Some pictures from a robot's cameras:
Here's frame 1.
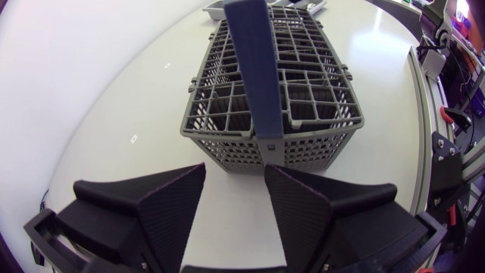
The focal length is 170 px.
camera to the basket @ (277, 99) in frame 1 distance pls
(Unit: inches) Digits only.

3.6

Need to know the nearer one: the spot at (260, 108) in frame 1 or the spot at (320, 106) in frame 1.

spot at (260, 108) in frame 1

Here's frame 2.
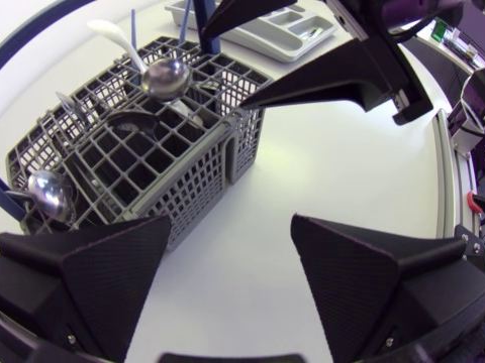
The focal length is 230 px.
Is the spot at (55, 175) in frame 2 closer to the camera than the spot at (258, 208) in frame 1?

Yes.

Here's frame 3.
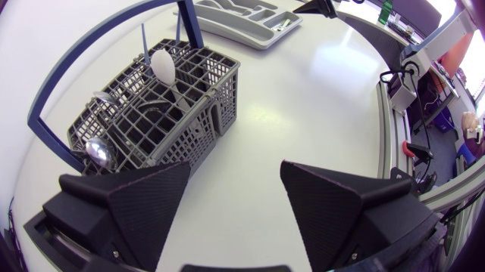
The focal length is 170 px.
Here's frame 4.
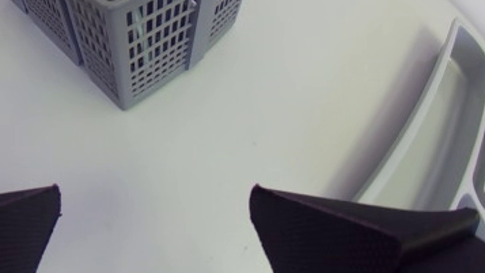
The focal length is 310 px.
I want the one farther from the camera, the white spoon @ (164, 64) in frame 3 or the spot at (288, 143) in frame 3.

spot at (288, 143) in frame 3

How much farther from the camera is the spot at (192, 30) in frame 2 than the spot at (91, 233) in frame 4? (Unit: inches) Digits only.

10.1

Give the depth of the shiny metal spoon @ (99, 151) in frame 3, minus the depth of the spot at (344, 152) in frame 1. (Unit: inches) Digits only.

-3.2

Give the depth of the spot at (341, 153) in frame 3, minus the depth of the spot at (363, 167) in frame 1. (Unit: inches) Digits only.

3.1

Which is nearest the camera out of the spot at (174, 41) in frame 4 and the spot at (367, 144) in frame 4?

spot at (174, 41) in frame 4

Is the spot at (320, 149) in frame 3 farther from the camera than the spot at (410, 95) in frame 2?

Yes.

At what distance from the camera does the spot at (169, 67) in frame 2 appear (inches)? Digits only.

4.8

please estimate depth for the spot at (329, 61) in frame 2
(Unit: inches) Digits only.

3.7

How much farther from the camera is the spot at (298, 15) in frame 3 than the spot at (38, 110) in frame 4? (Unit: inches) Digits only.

11.2

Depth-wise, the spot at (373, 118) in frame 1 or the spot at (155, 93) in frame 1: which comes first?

spot at (373, 118) in frame 1

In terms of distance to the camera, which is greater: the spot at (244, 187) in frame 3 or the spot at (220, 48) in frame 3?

spot at (220, 48) in frame 3

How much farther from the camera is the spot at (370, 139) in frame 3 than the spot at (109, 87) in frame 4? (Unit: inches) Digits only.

2.6

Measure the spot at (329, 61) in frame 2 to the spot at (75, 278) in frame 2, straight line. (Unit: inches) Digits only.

5.0

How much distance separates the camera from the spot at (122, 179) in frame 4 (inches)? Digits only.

8.1

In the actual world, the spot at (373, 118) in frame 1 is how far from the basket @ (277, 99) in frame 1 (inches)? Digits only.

9.3

